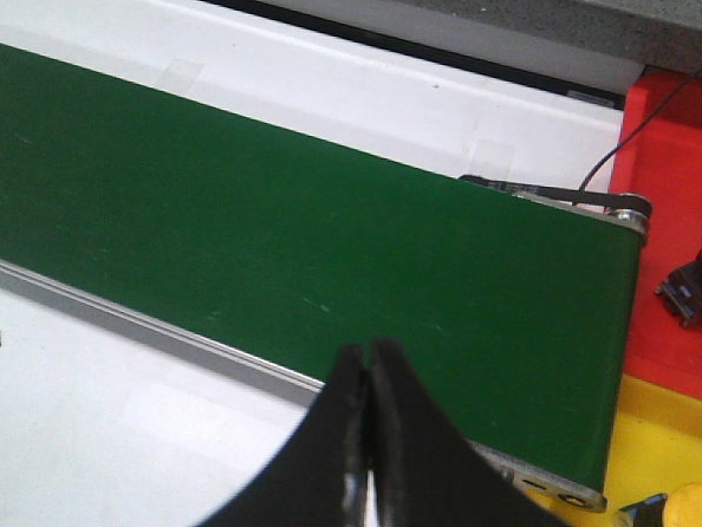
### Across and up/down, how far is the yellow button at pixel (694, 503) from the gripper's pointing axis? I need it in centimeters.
14.3 cm right, 13.5 cm down

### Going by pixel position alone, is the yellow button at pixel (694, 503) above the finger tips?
No

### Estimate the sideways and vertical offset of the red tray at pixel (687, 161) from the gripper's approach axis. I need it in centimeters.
24.4 cm right, 3.8 cm down

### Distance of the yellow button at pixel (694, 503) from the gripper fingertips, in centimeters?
Approx. 22.3 cm

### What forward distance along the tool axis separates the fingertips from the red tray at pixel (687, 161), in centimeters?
Approx. 34.6 cm

